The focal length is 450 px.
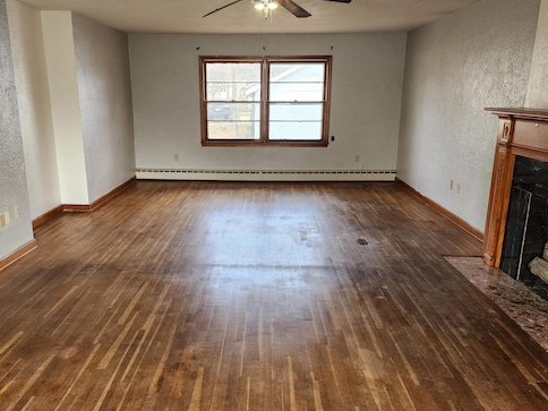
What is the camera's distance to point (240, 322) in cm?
308

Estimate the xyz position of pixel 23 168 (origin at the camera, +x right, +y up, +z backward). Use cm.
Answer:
(-247, 37, -431)

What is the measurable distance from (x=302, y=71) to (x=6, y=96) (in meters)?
5.03

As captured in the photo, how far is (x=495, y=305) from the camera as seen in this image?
343 cm

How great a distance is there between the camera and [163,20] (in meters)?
6.13

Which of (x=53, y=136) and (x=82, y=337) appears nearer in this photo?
(x=82, y=337)

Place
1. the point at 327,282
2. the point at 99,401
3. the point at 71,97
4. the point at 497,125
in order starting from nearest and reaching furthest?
1. the point at 99,401
2. the point at 327,282
3. the point at 497,125
4. the point at 71,97

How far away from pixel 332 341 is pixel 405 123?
5.55m

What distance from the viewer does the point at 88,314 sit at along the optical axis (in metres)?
3.14

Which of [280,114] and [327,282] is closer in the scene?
[327,282]

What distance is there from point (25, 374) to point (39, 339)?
39 cm

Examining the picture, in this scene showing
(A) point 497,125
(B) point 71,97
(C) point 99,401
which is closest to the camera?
(C) point 99,401

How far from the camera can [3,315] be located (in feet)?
10.1

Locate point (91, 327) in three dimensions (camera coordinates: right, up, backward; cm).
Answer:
(-124, -83, -295)

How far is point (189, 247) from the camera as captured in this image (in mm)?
4621

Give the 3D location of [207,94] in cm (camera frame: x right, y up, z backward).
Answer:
(-117, 195, -788)

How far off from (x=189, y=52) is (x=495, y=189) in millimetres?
5503

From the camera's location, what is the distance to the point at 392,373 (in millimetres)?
2552

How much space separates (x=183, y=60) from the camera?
770 cm

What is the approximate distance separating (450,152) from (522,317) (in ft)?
9.79

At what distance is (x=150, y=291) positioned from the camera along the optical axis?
11.6ft

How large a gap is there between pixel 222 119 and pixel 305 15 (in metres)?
4.02
